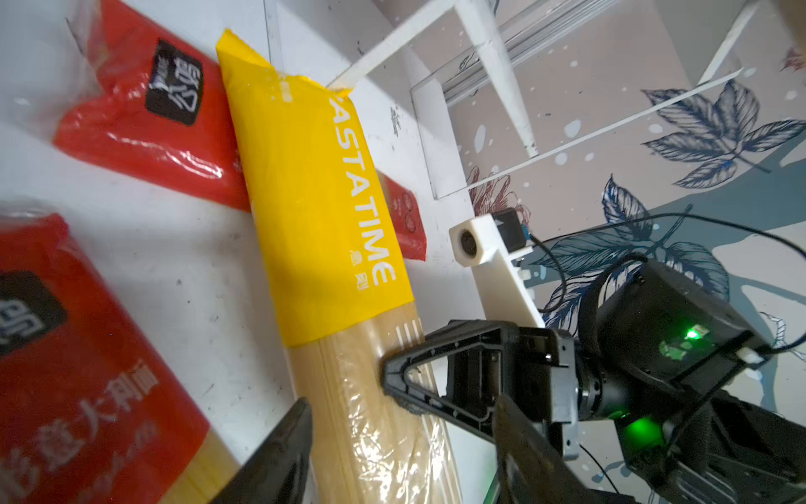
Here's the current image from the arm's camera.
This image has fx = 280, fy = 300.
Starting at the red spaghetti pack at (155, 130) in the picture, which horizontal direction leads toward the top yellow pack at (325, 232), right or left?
right
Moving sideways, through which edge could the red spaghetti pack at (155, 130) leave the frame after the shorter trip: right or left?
left
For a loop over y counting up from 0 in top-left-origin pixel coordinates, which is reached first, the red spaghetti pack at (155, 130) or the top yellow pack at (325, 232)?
the red spaghetti pack
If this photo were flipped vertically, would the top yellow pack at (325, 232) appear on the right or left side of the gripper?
left
